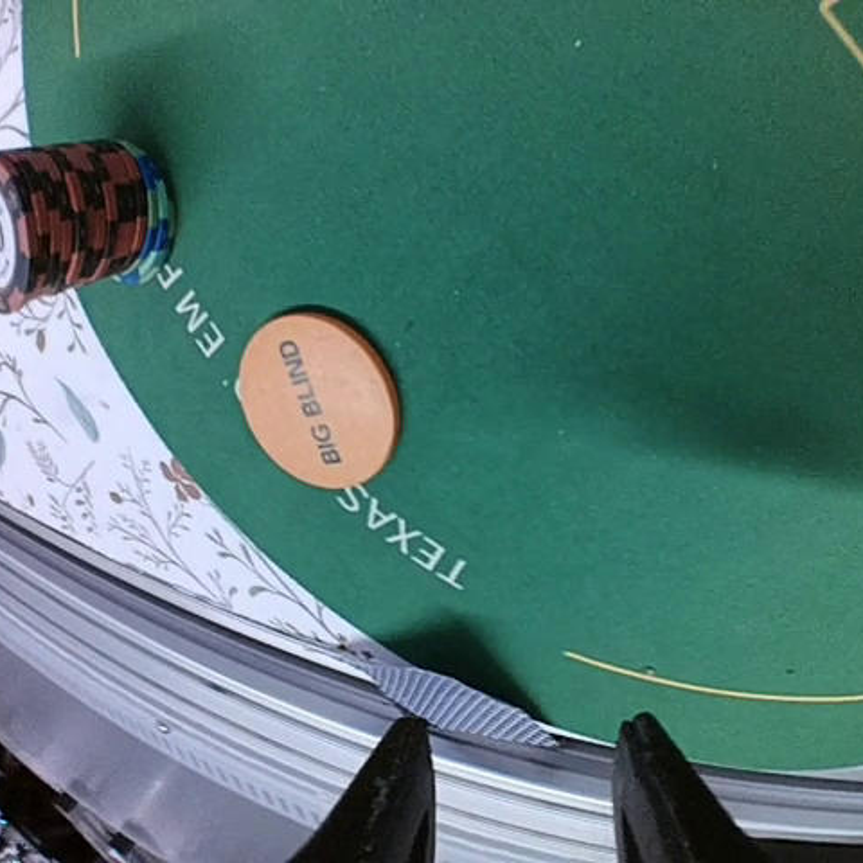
the orange big-blind disc at pixel (319,387) relative offset (hand frame): 5 cm left, 3 cm up and 8 cm forward
